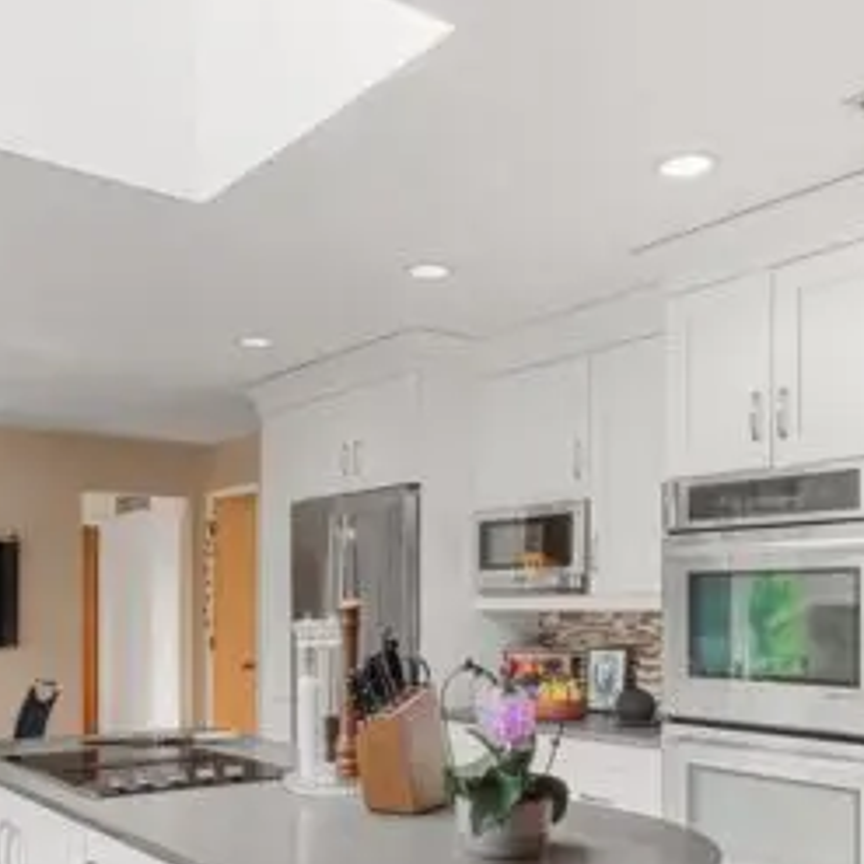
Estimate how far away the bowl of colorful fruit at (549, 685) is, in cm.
424.6
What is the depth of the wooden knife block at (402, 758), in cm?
219.3
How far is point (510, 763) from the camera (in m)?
1.822
